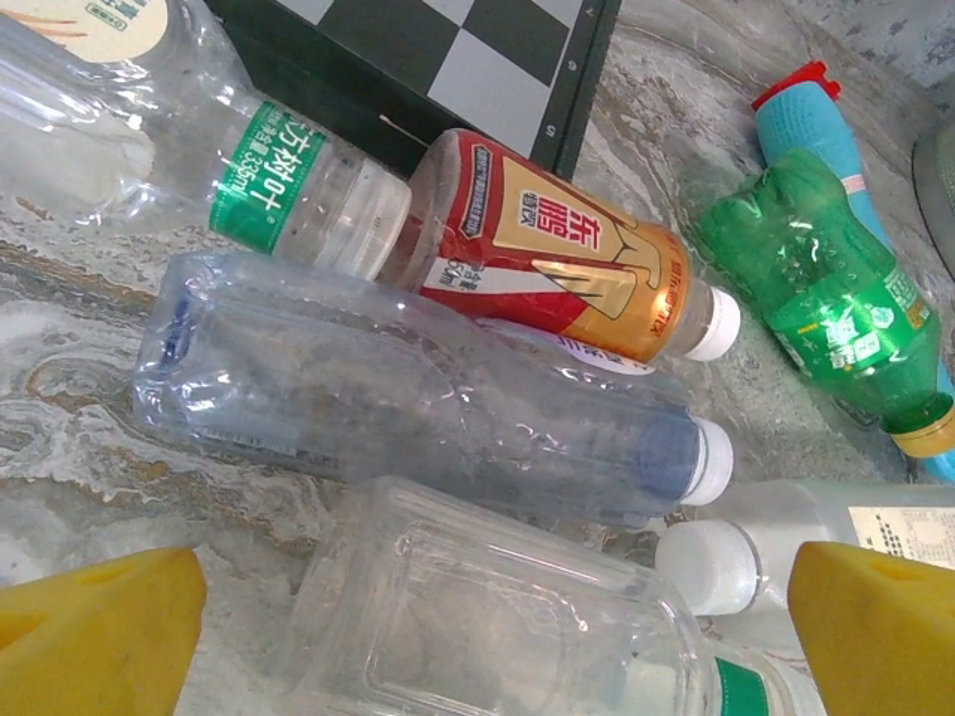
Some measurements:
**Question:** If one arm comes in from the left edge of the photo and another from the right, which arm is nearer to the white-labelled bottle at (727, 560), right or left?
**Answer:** Right

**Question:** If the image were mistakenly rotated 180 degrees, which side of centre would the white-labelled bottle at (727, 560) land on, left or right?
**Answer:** Left

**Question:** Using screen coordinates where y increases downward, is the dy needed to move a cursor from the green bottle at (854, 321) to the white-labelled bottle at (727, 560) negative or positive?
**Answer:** Positive

